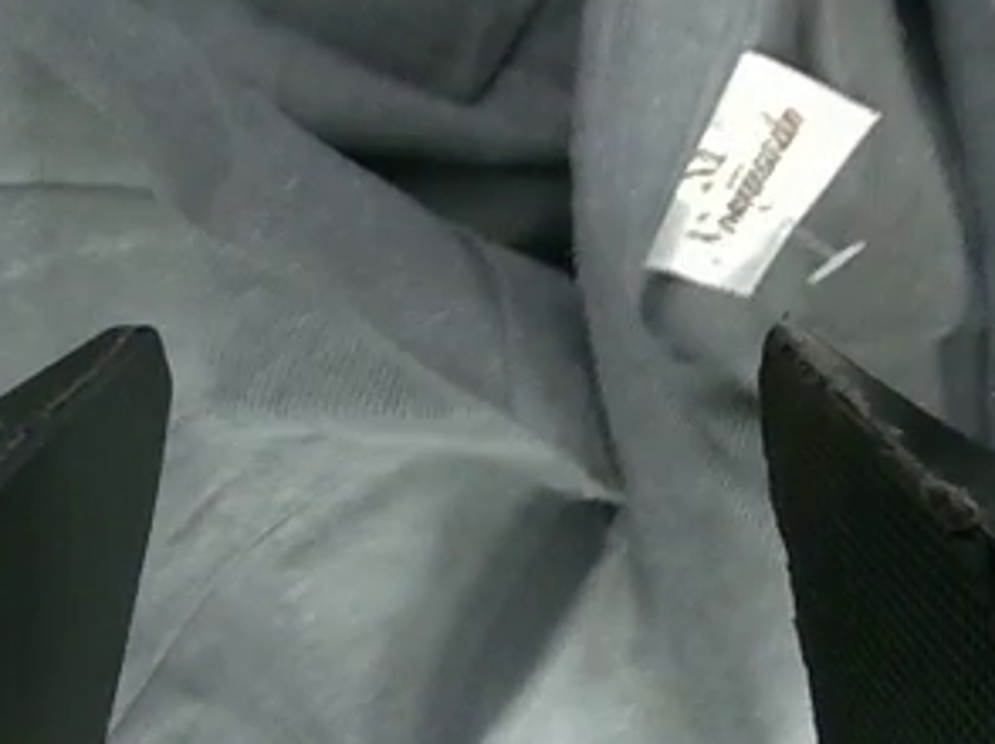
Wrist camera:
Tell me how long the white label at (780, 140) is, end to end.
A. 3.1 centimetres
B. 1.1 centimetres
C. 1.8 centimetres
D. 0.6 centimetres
A.

